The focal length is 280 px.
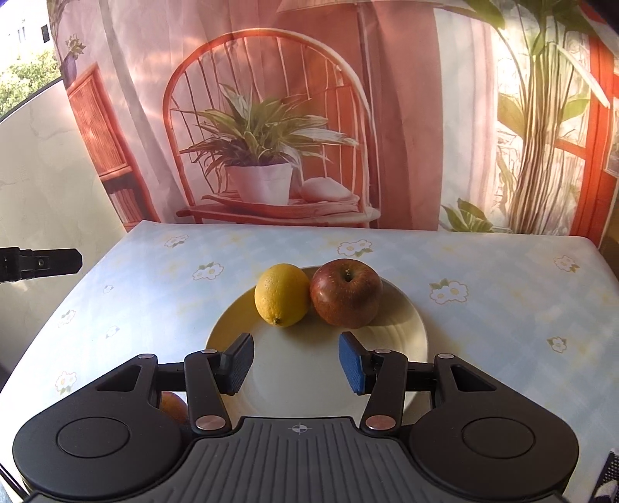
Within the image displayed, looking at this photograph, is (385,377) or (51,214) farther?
(51,214)

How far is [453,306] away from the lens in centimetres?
27.9

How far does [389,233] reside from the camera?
404mm

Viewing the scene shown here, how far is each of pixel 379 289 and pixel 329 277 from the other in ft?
0.15

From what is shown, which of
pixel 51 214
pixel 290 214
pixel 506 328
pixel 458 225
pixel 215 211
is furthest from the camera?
pixel 51 214

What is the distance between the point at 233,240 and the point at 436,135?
37.4cm

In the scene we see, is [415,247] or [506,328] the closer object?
[506,328]

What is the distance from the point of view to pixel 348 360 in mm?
112

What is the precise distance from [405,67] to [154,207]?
65.9 centimetres

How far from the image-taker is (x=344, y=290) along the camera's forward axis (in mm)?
250

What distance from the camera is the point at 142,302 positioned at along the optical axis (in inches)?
15.08

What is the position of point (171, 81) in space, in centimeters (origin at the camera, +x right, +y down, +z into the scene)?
(-24.2, -36.4, 43.9)

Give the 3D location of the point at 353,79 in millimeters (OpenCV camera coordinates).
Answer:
(87, -289, 369)

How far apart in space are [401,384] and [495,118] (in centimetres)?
46.8

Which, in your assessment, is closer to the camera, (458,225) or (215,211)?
(458,225)

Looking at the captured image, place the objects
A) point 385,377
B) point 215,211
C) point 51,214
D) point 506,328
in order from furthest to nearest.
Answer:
point 51,214 → point 215,211 → point 506,328 → point 385,377

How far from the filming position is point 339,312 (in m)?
0.26

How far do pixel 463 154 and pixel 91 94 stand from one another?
0.82 m

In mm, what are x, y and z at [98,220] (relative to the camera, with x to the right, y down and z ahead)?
(-759, -186, 914)

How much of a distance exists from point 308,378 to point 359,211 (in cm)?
36.2

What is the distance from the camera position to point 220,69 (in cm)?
40.5

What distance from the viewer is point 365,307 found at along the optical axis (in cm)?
25.2

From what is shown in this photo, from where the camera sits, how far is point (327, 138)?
0.45 metres
